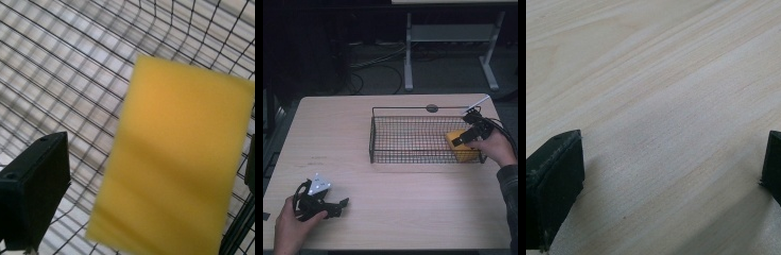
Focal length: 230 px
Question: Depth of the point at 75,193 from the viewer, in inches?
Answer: 6.2

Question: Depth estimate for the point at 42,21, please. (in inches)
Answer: 7.0

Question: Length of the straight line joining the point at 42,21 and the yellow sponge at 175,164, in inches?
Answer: 5.8

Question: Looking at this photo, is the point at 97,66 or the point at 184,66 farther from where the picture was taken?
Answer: point at 97,66

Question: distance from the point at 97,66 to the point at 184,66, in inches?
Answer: 2.7

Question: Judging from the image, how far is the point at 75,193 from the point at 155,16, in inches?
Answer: 5.4

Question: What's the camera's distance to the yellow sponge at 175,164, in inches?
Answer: 4.8

